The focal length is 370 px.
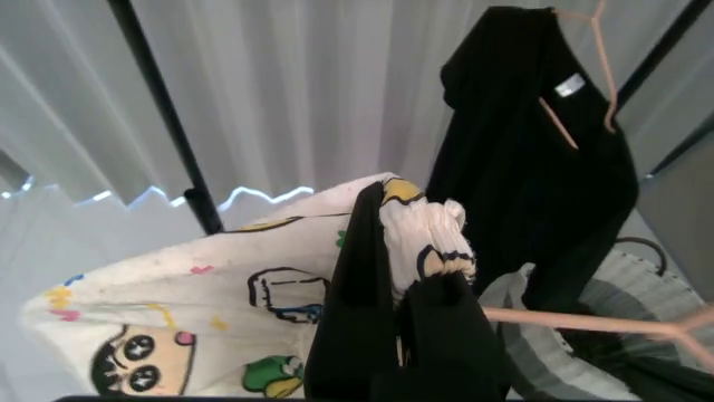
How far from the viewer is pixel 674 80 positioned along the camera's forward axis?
123.5 centimetres

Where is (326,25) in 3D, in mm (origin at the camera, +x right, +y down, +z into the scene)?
(-82, -501, 1022)

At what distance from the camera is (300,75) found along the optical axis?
1.146 meters

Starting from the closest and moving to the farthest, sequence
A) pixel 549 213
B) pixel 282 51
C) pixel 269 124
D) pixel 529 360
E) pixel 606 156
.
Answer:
pixel 606 156 → pixel 549 213 → pixel 529 360 → pixel 282 51 → pixel 269 124

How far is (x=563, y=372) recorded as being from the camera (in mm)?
816

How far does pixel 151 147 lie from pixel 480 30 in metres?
1.207

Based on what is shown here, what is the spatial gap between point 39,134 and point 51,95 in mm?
205

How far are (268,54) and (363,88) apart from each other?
319mm

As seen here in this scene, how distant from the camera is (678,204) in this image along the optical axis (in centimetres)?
142.3

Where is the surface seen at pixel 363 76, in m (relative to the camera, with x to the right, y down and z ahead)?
(0.025, -0.404, 1.165)

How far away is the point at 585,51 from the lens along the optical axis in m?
1.107

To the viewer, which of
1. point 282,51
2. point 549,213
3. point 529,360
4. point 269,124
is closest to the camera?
point 549,213

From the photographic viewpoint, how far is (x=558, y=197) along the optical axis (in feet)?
2.018

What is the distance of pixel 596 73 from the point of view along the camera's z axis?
115.1cm

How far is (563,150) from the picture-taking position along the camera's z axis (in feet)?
1.864

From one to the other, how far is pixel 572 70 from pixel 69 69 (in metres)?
1.295

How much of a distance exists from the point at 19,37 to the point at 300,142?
83.4cm

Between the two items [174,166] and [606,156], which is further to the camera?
[174,166]

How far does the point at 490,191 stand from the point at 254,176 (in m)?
1.064

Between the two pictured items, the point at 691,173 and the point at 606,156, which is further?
the point at 691,173

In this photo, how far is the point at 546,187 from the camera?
629mm

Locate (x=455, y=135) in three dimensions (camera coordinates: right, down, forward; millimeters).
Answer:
(192, -127, 693)

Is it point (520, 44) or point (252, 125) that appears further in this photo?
point (252, 125)
